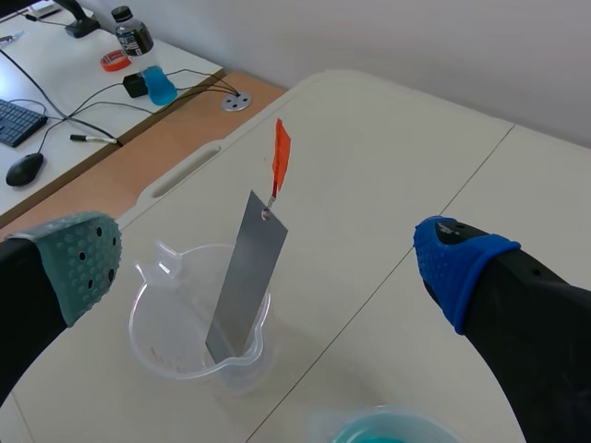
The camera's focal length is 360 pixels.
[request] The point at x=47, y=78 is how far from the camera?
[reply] Estimated at 109.1cm.
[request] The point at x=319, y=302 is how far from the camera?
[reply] Estimated at 31.5cm.
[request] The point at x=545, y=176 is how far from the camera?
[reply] Estimated at 35.6cm.
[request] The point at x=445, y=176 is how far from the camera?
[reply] Estimated at 37.7cm.
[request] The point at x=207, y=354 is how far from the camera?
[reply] Estimated at 29.7cm.
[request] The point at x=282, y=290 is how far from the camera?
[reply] Estimated at 32.8cm.
